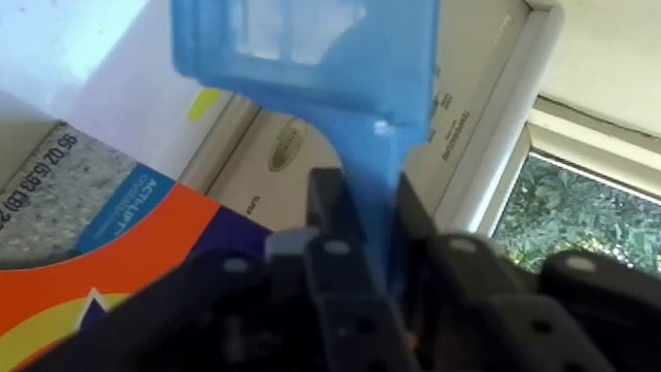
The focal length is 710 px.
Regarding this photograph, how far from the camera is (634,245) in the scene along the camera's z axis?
2.898 metres

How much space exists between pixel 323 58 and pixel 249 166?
0.373 meters

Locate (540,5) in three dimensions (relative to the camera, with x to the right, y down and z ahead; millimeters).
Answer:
(182, -160, 652)

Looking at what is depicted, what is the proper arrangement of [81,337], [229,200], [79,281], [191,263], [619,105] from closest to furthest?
[81,337] < [191,263] < [79,281] < [229,200] < [619,105]

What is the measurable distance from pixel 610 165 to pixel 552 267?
84.9 cm

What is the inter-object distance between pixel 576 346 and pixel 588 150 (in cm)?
86.5

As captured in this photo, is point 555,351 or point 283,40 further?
point 283,40

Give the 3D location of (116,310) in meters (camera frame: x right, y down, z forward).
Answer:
(-0.032, 0.019, 0.105)

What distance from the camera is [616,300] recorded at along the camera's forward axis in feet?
0.394

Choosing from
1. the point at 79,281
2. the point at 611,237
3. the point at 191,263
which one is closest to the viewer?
the point at 191,263

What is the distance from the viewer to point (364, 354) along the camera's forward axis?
9.4cm

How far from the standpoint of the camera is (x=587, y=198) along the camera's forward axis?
9.057 feet

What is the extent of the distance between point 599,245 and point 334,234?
2925 millimetres

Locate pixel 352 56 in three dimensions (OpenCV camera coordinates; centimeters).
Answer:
(0.4, -2.7, 15.1)

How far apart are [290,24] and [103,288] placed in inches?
6.37

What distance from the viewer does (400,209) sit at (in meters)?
0.150

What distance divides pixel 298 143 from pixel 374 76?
0.380 m

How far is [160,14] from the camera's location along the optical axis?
0.353 m

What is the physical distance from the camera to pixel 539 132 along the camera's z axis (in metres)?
0.921

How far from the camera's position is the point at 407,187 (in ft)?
0.520

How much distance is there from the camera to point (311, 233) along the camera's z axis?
0.143 m

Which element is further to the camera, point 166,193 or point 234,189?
point 234,189

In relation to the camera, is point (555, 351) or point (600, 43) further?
point (600, 43)
